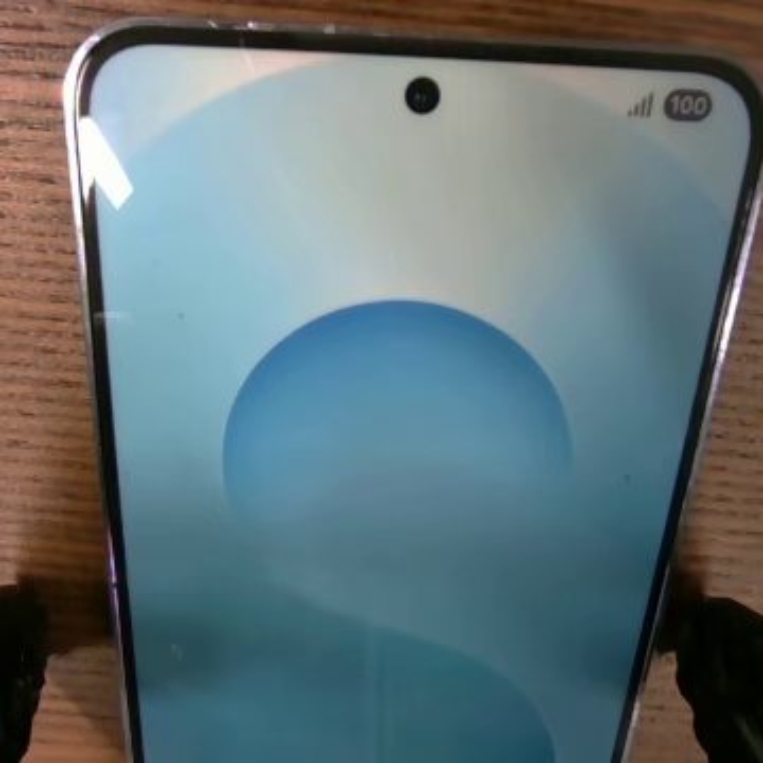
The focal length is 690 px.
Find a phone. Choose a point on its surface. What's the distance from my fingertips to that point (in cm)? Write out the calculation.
Where the fingertips would meet: at (367, 626), depth ≈ 9.5 cm
Phone: at (418, 225), depth ≈ 7.8 cm
Forward = object depth - fingertip depth = 7.8 - 9.5 = -1.7 cm
Right of the fingertips ≈ 0.6 cm
Down from the fingertips ≈ -5.2 cm
Total distance = sqrt(forward^2 + right^2 + down^2) = sqrt((-1.7)^2 + 0.6^2 + (-5.2)^2) = 5.5 cm
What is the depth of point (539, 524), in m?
0.091
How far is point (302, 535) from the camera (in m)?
0.091
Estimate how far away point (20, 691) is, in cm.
9.1
